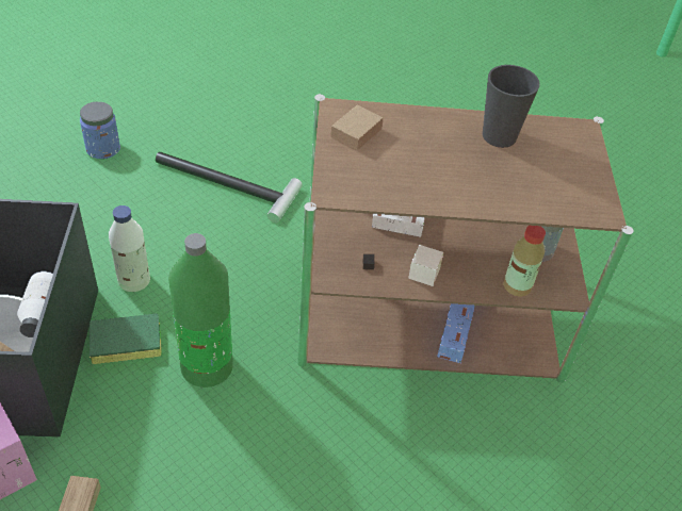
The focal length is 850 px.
Distance of the bottle @ (525,262) from the lens? Give it in m. Roughly is fine. Format: JSON
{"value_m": 1.3}
Calculate the distance from the sponge @ (125,339) to the bottle @ (525,262). Give it in m. Roughly is fine. Format: JSON
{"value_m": 0.7}
So how much further back is point (427,91) than point (445,121), then? Give it in m. Roughly is fine. Format: JSON
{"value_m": 0.7}
